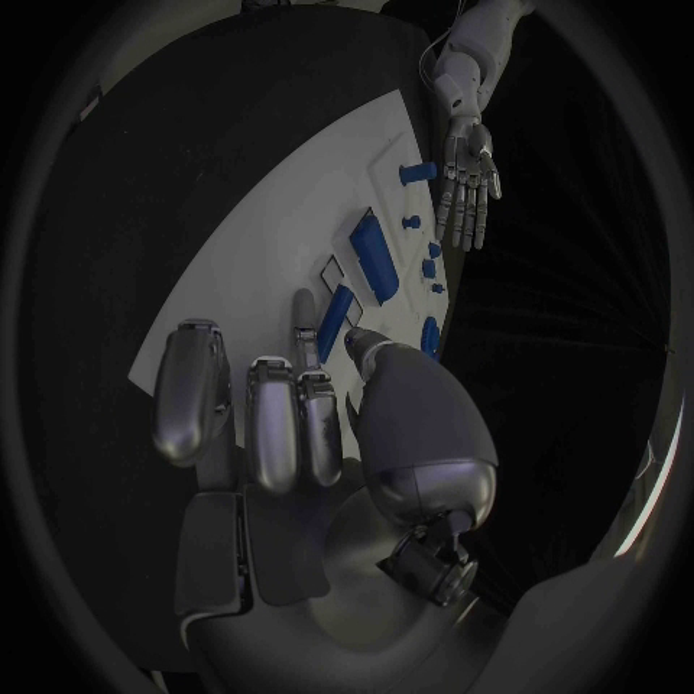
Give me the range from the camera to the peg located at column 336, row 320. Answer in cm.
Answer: about 14.4 cm
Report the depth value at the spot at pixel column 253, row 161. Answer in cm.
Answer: about 10.0 cm
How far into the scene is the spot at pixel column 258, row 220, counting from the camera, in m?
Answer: about 0.111 m
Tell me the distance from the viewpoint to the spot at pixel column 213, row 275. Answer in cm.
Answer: about 9.8 cm
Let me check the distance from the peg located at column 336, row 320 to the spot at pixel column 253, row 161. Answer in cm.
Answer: about 10.9 cm
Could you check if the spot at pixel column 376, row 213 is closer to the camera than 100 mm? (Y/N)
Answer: N
